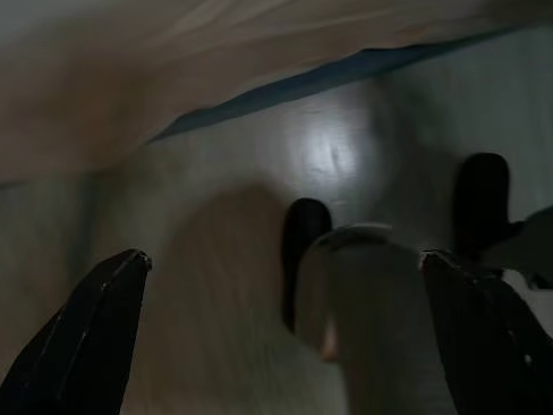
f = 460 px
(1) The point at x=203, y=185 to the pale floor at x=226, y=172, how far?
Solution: Approximately 3.6 cm.
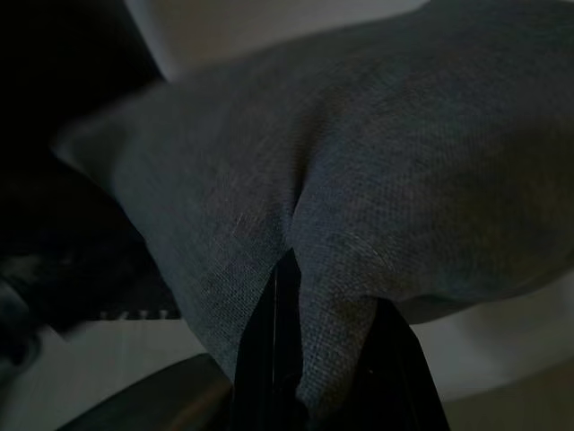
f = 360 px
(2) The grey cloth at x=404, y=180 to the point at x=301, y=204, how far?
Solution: Approximately 2.8 cm.
